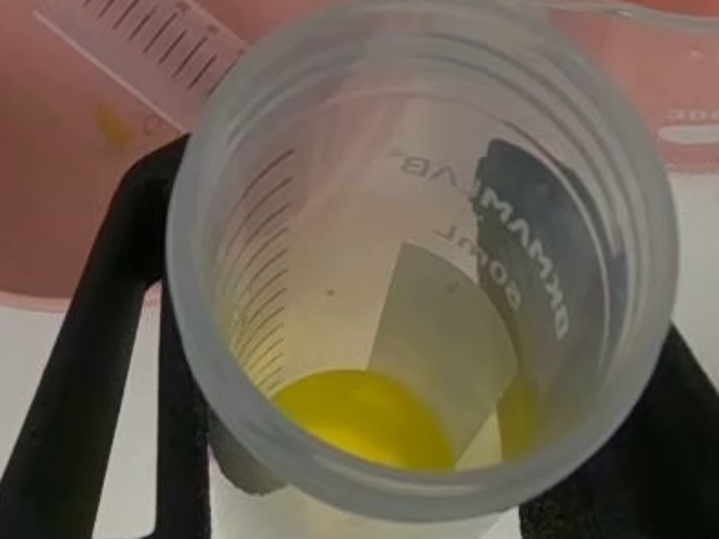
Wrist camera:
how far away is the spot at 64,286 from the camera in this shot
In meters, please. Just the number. 0.27
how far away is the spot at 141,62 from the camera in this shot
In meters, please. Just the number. 0.29
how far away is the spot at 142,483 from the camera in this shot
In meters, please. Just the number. 0.32
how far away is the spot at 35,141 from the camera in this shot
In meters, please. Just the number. 0.32
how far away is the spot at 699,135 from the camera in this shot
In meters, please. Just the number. 0.29
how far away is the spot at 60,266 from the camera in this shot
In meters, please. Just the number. 0.29
